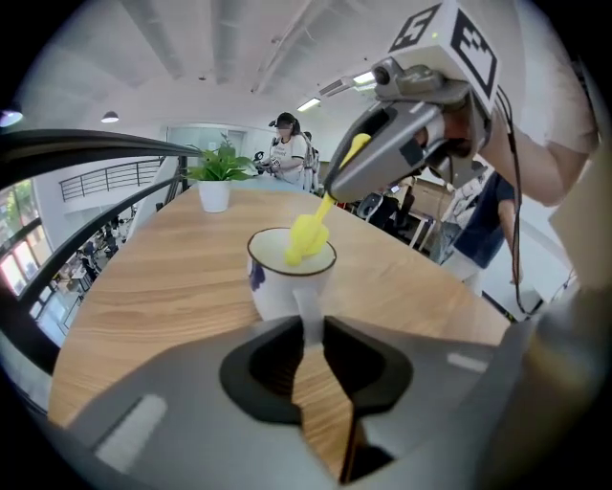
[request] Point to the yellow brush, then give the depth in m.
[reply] (309, 238), 0.144 m
